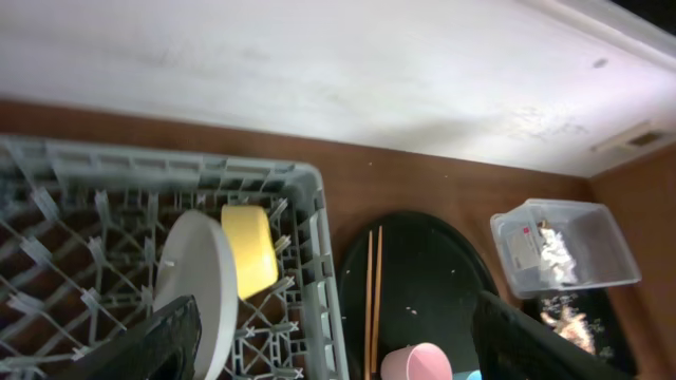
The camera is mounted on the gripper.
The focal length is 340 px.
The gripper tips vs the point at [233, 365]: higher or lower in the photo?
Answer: higher
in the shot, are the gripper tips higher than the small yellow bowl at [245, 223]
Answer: no
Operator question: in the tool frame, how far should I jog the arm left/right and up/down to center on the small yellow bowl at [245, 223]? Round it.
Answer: 11 cm to the left; 13 cm down
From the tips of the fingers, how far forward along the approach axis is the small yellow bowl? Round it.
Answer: 27 cm
